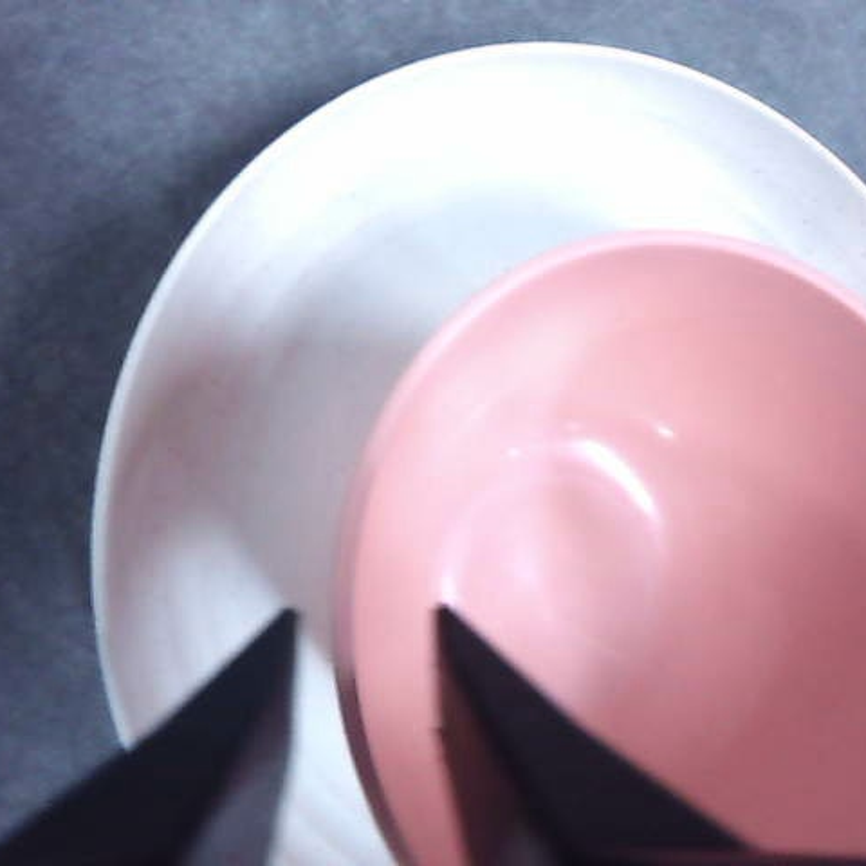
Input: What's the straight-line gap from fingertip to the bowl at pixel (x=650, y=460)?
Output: approx. 0.087 m
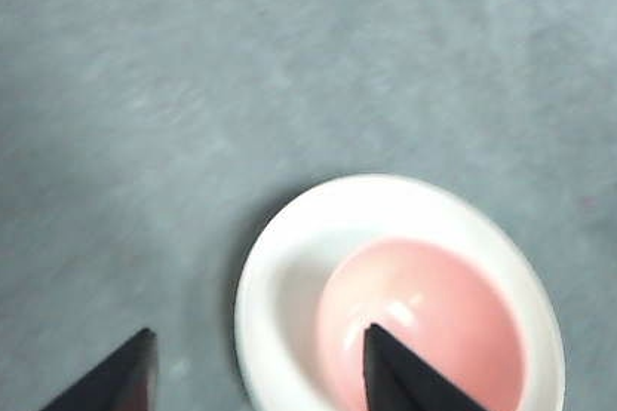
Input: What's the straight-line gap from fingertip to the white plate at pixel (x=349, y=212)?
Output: approx. 0.312 m
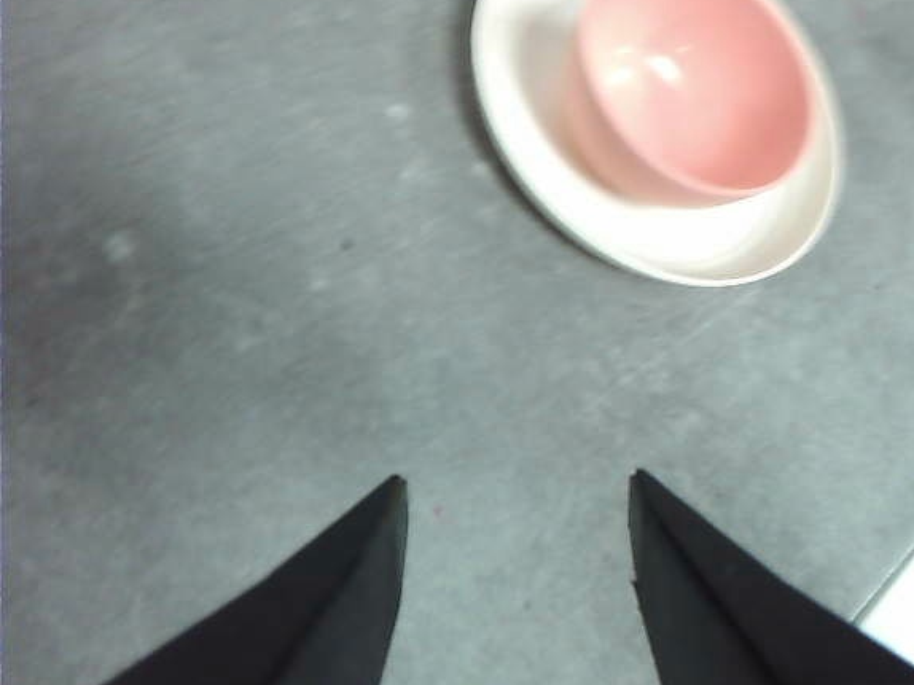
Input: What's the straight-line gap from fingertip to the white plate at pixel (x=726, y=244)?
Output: approx. 0.264 m
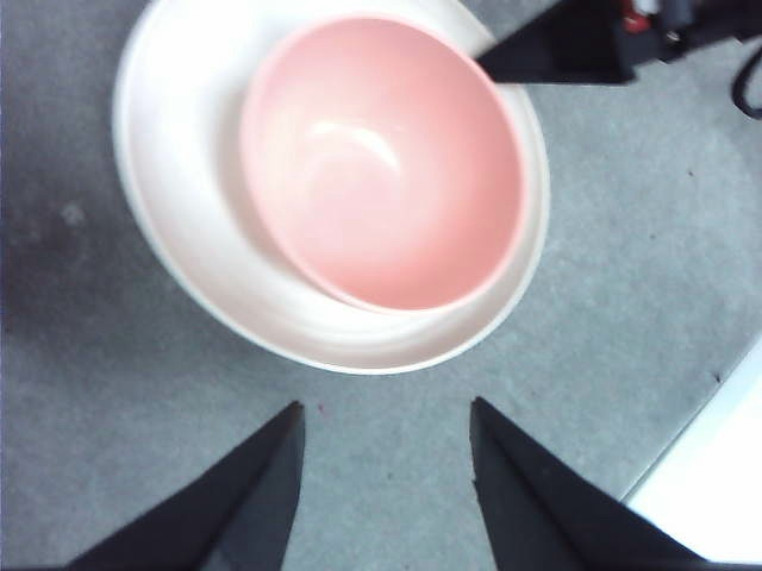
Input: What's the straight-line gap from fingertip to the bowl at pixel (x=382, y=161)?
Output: approx. 0.192 m
